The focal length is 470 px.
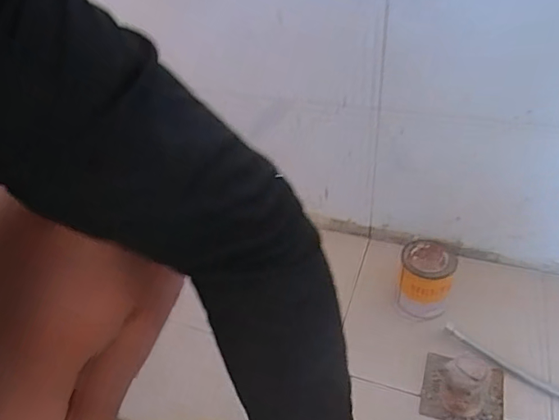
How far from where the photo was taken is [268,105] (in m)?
0.769

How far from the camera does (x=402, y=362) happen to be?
694mm

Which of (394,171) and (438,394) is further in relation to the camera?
(394,171)

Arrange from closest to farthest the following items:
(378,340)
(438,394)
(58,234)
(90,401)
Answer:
(58,234) < (90,401) < (438,394) < (378,340)

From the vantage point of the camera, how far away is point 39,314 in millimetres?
309

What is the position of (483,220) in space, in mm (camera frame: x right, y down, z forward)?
(325, 16, 764)

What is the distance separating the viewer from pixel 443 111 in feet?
2.189

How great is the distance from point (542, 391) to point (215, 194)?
59.4 centimetres

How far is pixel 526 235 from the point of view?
2.471ft

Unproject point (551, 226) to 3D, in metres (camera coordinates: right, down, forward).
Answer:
(0.410, 0.025, 0.727)

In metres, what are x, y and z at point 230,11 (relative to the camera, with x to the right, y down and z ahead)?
(-0.077, -0.310, 0.725)

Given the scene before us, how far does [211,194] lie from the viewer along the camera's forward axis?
0.258 meters

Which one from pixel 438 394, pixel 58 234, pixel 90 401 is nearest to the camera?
pixel 58 234

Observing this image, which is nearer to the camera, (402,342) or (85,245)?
(85,245)

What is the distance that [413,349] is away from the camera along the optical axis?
706mm

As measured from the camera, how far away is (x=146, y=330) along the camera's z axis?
0.363m

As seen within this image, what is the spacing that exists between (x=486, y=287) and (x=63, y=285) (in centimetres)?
66.7

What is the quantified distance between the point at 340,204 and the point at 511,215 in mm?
271

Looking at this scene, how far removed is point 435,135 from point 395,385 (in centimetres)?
36.3

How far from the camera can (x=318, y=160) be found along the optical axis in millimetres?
795

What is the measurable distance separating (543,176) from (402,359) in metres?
0.331

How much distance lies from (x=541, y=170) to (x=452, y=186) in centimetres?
12.2

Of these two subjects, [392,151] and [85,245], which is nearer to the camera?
[85,245]
